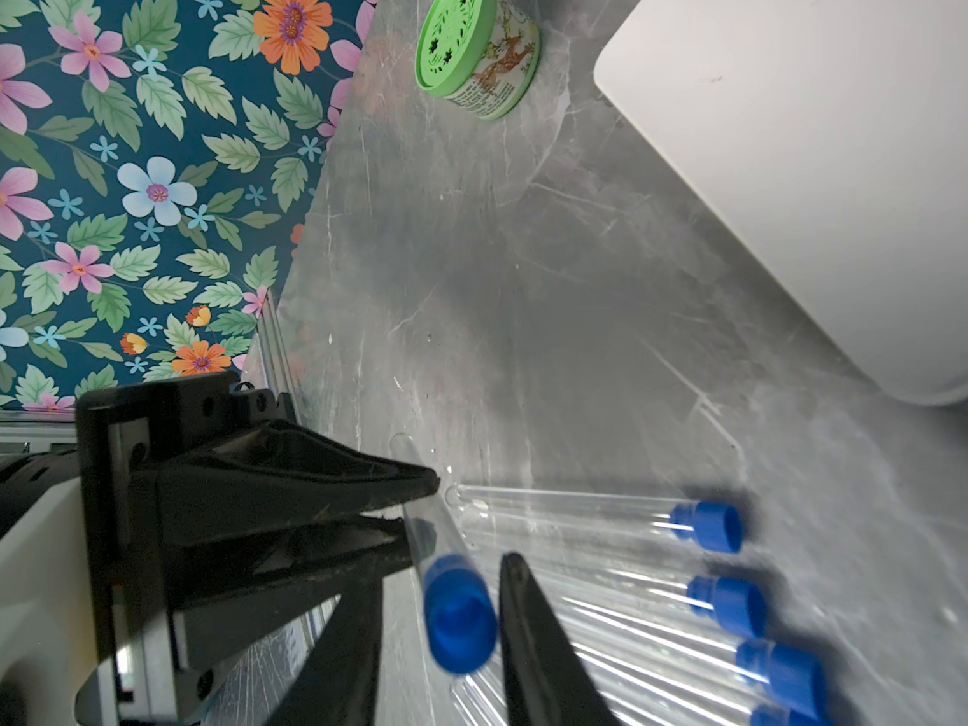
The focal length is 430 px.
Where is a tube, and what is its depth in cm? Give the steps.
Pixel: (461, 616)
Opposite edges: (422, 590), (482, 577)
Span in the image = √((482 - 422)² + (590 - 577)²) = 61 px
True span ≈ 1.3 cm
Depth = focal length × true span / span in the image = 430 × 1.3 / 61 = 9.2 cm
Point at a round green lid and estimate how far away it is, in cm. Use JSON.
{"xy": [456, 32], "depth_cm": 25.3}
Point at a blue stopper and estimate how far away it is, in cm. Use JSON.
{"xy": [741, 610], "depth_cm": 13.8}
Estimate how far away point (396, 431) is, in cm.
33.4
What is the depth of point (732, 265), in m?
0.166
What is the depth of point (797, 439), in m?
0.143
